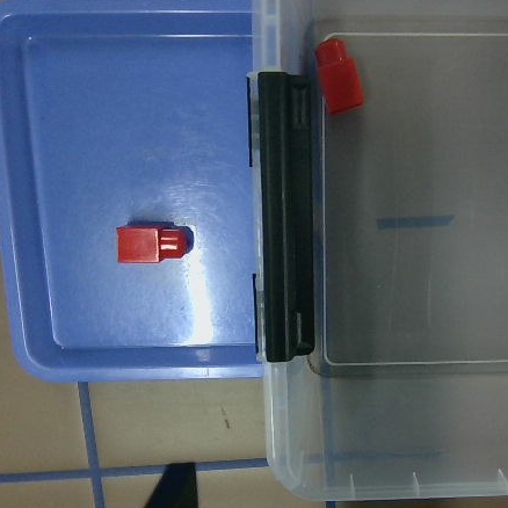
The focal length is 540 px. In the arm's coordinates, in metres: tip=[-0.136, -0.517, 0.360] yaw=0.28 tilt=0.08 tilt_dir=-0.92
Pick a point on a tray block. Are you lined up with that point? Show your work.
Tray block: at (149, 242)
Spot straight below the gripper: (324, 265)
Gap right in the image ≈ -0.157 m
Gap up in the image ≈ 0.026 m
Image right, in the arm's axes = (cos(yaw), sin(yaw)) = (cos(0.28), sin(0.28)) = (0.961, 0.276)
Image up, in the arm's axes = (-sin(yaw), cos(yaw)) = (-0.276, 0.961)
Move = gap right · image right + gap up · image up = -0.157 · (0.961, 0.276) + 0.026 · (-0.276, 0.961) = (-0.158, -0.018) m
New position = tip + move = (-0.136, -0.517) + (-0.158, -0.018) = (-0.294, -0.535) m
Length of the move = √((-0.158)² + (-0.018)²) = 0.159 m
Lined up (within 0.02 m)? 0.159 ≥ 0.02, so no
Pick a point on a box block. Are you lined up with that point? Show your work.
Box block: at (340, 73)
Spot straight below the gripper: (324, 265)
Gap right in the image ≈ 0.013 m
Gap up in the image ≈ 0.169 m
Image right, in the arm's axes = (cos(yaw), sin(yaw)) = (cos(0.28), sin(0.28)) = (0.961, 0.276)
Image up, in the arm's axes = (-sin(yaw), cos(yaw)) = (-0.276, 0.961)
Move = gap right · image right + gap up · image up = 0.013 · (0.961, 0.276) + 0.169 · (-0.276, 0.961) = (-0.034, 0.166) m
New position = tip + move = (-0.136, -0.517) + (-0.034, 0.166) = (-0.170, -0.351) m
Length of the move = √((-0.034)² + 0.166²) = 0.169 m
Lined up (within 0.02 m)? 0.169 ≥ 0.02, so no
